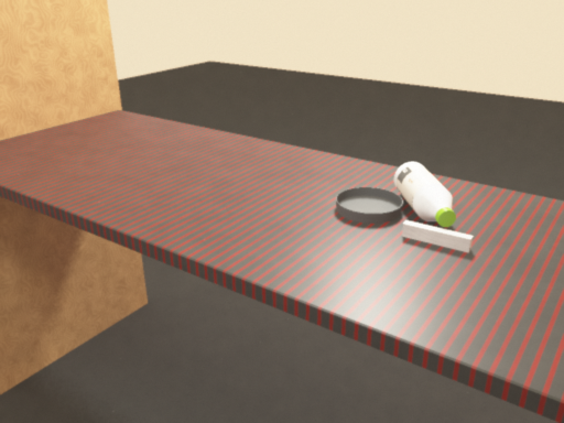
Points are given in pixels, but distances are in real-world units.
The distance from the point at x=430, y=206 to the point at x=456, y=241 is 0.083m.
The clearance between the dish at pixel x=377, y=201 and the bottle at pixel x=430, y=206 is 0.006m.
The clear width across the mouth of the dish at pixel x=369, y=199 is 0.117m.
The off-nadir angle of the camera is 65°.
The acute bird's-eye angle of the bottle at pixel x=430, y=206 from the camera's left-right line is 84°.
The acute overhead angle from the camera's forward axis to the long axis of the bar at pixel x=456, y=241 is 58°.
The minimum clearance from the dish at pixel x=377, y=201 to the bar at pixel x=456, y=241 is 0.046m.
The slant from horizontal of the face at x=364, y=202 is 0°.
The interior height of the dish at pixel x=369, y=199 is 0.017m.
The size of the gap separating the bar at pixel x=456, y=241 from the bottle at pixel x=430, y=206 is 0.014m.
